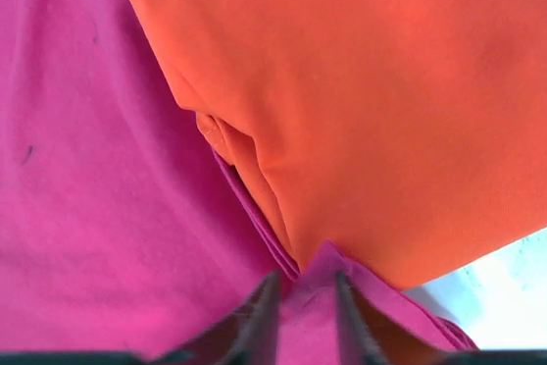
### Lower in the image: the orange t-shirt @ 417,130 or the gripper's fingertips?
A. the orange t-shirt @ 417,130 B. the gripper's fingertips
B

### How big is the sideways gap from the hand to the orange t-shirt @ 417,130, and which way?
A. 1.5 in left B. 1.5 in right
B

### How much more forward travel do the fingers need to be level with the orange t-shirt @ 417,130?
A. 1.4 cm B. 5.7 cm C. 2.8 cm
C

